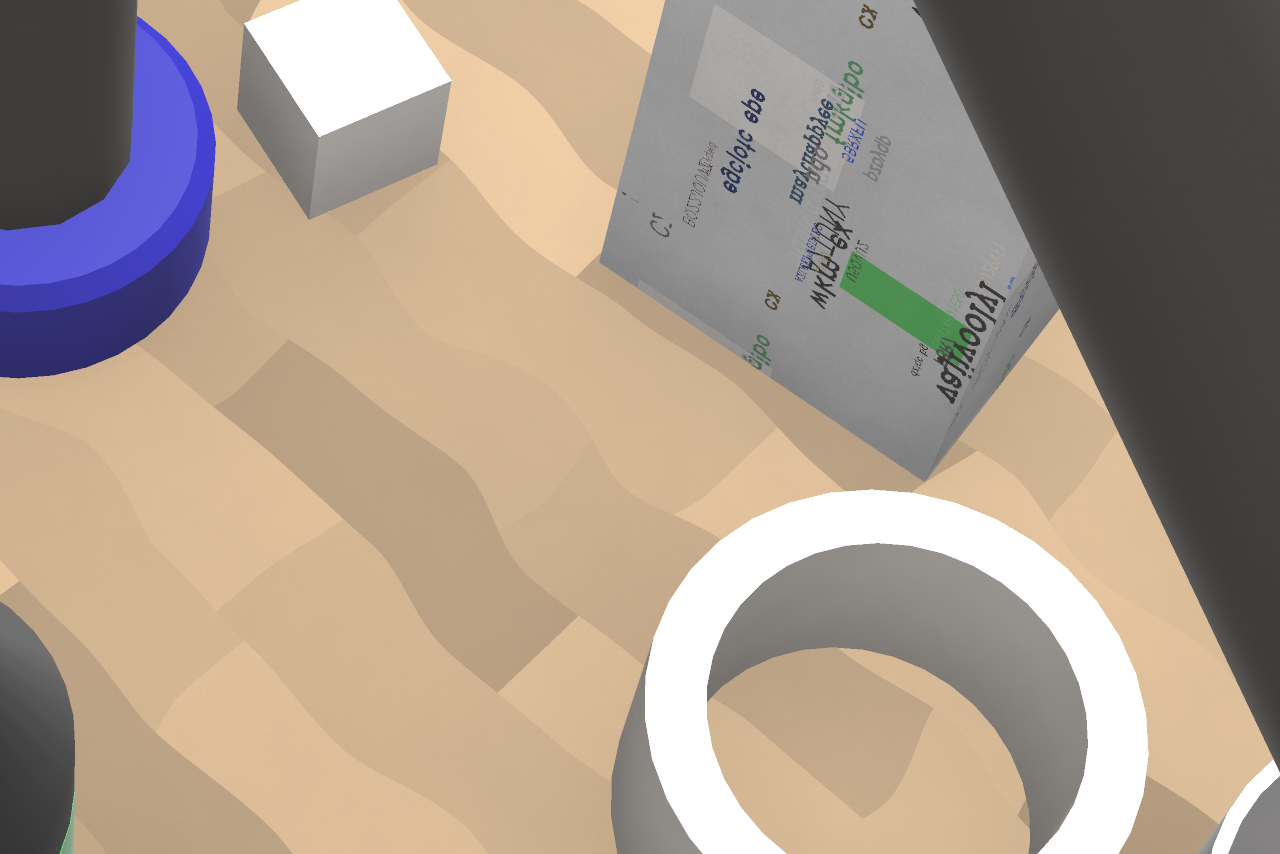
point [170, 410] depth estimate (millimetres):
769
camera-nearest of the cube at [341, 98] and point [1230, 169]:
point [1230, 169]
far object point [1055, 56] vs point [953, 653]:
point [953, 653]
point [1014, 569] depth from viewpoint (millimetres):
724
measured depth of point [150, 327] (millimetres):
771
